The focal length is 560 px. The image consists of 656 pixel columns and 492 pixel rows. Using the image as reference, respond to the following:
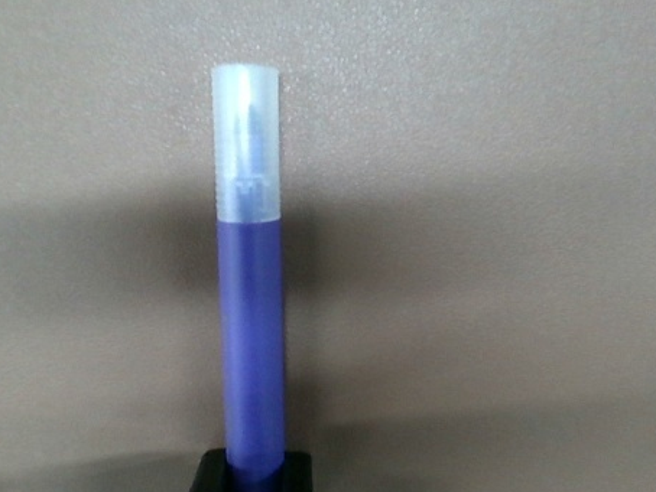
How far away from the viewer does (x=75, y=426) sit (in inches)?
5.78

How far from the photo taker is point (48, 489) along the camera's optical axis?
0.150 meters

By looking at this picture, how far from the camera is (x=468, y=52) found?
5.32 inches

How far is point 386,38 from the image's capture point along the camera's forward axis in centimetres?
13.3

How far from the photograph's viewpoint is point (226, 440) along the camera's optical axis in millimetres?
139

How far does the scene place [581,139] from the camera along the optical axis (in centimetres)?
14.0

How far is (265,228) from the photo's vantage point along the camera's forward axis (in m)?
0.128

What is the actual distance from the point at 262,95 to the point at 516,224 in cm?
7.0

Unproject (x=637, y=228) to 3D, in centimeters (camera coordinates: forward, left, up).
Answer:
(14.5, -7.7, 0.4)

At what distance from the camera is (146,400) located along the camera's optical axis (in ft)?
0.482

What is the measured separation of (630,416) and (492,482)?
0.041 m

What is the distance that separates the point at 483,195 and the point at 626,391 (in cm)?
6.7

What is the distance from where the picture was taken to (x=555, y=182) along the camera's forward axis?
0.142 m

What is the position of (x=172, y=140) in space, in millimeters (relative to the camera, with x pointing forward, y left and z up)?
(135, 38, 25)

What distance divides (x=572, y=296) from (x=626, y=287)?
0.014 m

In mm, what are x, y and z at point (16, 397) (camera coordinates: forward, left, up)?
(144, 85, -41)

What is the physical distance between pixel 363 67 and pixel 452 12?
0.077 feet

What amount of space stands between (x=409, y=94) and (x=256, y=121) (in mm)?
38
